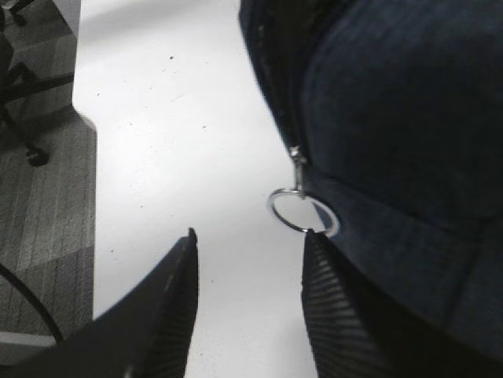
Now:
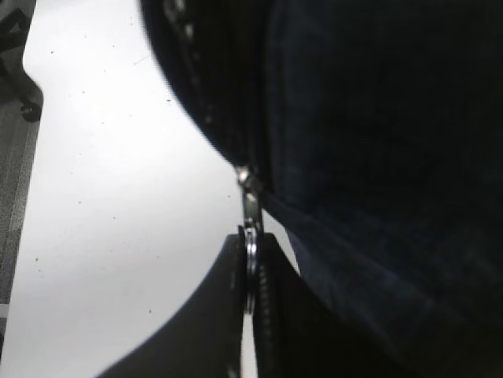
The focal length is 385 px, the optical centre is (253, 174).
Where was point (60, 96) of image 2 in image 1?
[111, 128]
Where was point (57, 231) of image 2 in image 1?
[126, 229]
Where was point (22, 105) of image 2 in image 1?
[27, 150]
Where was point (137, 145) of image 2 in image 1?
[183, 161]
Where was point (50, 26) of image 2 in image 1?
[93, 73]
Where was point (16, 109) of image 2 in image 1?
[21, 155]
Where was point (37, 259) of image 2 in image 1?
[112, 251]
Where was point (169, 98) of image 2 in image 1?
[205, 124]
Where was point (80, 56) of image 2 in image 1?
[124, 96]
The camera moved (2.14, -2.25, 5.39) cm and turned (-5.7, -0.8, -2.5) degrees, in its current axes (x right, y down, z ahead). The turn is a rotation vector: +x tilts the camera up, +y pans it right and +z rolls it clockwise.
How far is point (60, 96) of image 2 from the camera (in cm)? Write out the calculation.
Same point in image 1: (111, 128)
Lens distortion: small
Corrected for the turn = (111, 128) rotated by (5.7, 0.8, 2.5) degrees = (118, 83)
Shift in x = 118 - 60 = 58 px
Pixels from centre = 118 - 253 = -135 px
Depth = (focal length × move right - pixels from centre × move ahead) / shift = (385 × 2.14 - (-135) × 5.39) / 58 = (823.9 - (-727.65)) / 58 = 1551.55 / 58 = 26.8 cm
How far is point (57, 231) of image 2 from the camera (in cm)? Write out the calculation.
Same point in image 1: (126, 229)
Lens distortion: small
Corrected for the turn = (126, 229) rotated by (5.7, 0.8, 2.5) degrees = (132, 185)
Shift in x = 132 - 57 = 75 px
Pixels from centre = 132 - 253 = -121 px
Depth = (focal length × move right - pixels from centre × move ahead) / shift = (385 × 2.14 - (-121) × 5.39) / 75 = (823.9 - (-652.19)) / 75 = 1476.09 / 75 = 19.7 cm
